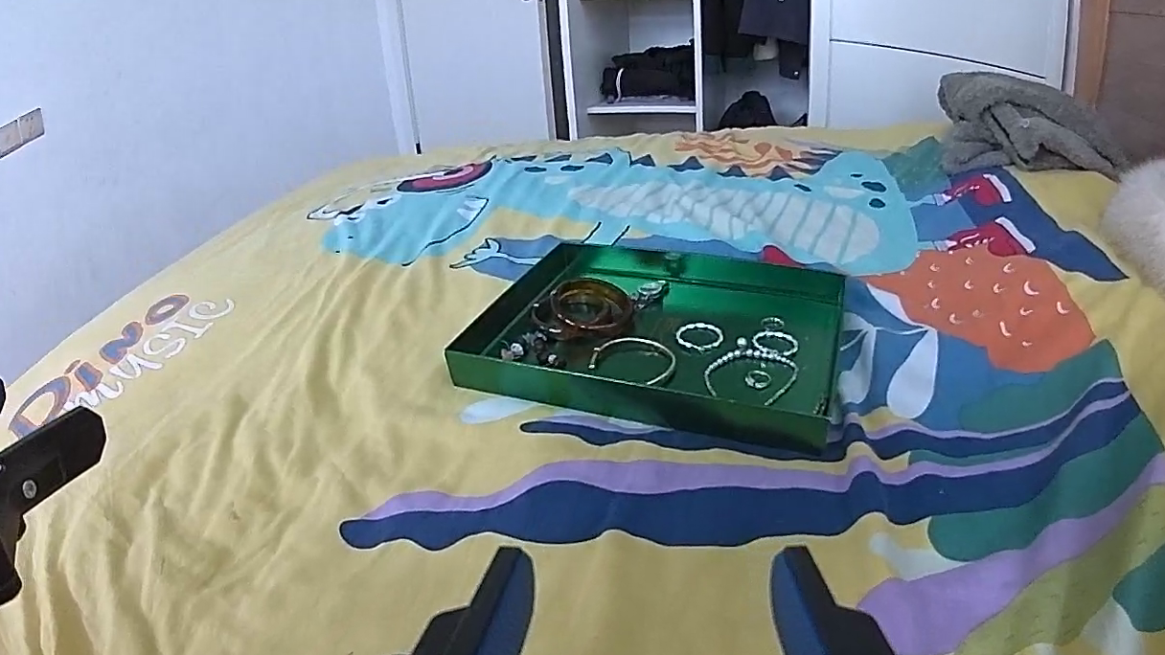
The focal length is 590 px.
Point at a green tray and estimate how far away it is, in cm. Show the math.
Pixel: (733, 295)
Endpoints: (480, 315), (836, 364)
Span in pixels = √((836 − 480)² + (364 − 315)²) = 359 px
Physical span ≈ 30.8 cm
Distance from the camera = focal length × physical span / span in pixels = 590 × 30.8 / 359 = 50.6 cm
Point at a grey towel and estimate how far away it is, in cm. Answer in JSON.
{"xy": [1020, 123], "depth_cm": 65.0}
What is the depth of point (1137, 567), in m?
0.21
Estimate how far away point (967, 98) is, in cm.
73.4
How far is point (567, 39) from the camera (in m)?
1.47
